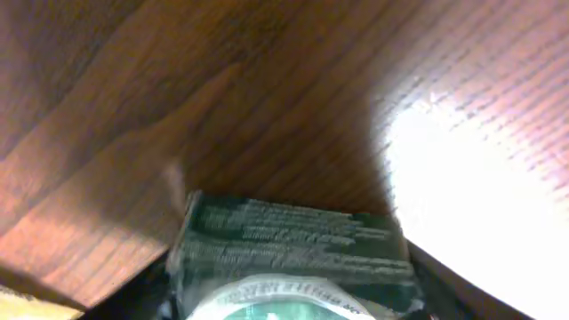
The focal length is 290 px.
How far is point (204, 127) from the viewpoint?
0.249 feet

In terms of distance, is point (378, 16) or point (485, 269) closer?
point (378, 16)

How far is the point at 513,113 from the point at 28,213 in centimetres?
14.5

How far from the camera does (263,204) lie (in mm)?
84

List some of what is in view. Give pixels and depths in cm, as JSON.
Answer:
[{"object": "small dark green packet", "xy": [293, 240], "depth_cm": 7.2}]

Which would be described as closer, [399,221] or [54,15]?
[54,15]

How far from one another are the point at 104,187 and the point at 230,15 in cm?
6.3

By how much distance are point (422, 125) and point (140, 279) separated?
0.255 feet

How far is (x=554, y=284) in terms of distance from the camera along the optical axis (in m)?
0.10

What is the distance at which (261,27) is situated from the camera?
6.3cm

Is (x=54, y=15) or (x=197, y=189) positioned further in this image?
(x=197, y=189)

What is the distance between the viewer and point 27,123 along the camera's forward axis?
0.252ft

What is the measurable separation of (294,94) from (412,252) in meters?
0.05

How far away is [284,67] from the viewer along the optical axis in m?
0.07

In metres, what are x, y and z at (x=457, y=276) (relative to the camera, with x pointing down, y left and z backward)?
(0.026, -0.039, -0.064)

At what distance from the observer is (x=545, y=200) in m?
0.09

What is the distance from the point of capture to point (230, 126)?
0.08 meters

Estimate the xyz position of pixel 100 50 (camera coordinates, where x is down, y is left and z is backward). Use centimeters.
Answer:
(-2.5, 4.3, -6.7)
